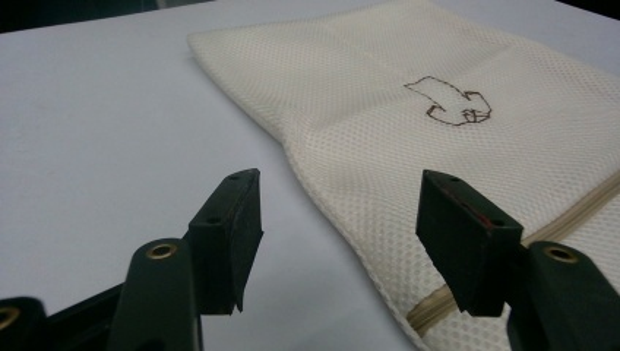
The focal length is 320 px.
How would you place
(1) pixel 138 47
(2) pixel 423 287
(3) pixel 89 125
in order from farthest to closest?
(1) pixel 138 47
(3) pixel 89 125
(2) pixel 423 287

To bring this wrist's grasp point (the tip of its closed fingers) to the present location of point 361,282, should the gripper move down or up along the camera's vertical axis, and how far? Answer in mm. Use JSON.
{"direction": "down", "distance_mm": 45}

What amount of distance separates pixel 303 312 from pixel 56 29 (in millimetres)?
380

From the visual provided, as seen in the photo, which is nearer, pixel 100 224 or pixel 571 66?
pixel 100 224

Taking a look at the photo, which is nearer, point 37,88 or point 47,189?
point 47,189

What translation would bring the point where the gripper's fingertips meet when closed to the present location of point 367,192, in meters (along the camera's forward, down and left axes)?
(0.073, 0.002, -0.024)

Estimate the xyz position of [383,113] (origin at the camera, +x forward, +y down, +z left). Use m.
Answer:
(0.232, -0.046, -0.054)

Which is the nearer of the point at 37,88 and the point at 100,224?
the point at 100,224

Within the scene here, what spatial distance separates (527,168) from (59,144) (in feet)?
1.017

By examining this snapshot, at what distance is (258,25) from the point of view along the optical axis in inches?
12.44

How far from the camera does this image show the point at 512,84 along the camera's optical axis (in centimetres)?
27.8

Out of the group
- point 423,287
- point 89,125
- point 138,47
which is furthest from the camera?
point 138,47

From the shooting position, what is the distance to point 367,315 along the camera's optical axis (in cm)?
14.4

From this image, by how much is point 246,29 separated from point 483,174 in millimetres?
245

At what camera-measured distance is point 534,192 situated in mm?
191

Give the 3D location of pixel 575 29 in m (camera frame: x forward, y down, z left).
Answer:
(0.373, -0.173, -0.314)

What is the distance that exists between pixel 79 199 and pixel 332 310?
15.5cm

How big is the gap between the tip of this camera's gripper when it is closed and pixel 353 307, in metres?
0.063

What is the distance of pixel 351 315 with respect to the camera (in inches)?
5.65

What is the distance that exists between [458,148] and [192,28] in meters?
0.292

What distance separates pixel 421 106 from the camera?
0.808 ft

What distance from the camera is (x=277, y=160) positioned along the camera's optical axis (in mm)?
209

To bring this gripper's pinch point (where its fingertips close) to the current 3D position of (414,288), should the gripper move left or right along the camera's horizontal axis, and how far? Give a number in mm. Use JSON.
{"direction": "right", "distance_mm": 38}

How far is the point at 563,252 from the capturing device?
6.6cm

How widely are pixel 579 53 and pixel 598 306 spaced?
0.392 meters

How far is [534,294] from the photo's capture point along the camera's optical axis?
0.201 feet

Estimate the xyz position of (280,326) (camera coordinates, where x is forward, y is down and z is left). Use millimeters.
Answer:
(139, 66, 13)
